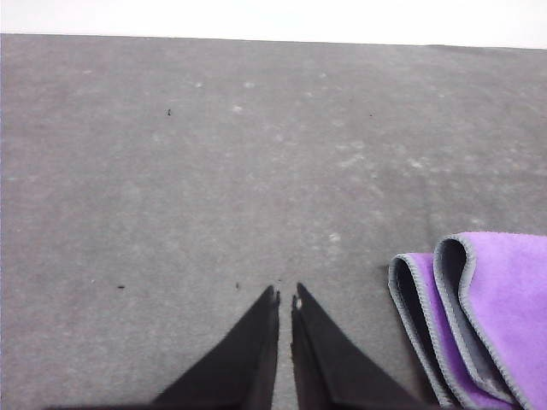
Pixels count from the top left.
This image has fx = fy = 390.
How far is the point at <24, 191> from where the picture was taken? 32 cm
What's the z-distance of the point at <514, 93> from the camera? 57 cm
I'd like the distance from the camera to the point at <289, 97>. 51 cm
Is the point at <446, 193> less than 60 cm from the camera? yes
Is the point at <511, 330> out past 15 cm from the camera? yes
